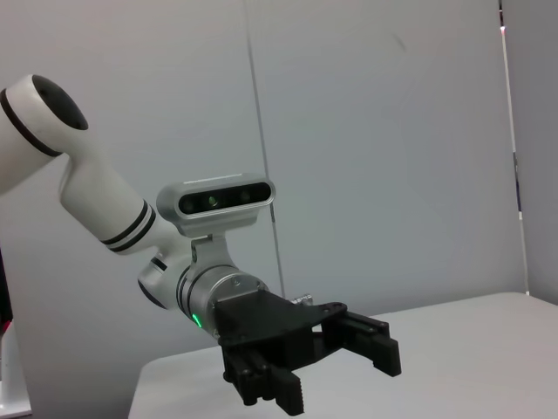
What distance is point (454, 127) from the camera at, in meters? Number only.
0.868
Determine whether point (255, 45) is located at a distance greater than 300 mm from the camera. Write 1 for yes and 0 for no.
1
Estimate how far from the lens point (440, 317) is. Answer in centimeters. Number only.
83.2
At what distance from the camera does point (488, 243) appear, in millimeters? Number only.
901
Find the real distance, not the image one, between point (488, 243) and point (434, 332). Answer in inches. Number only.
8.5
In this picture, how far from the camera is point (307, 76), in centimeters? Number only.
82.7
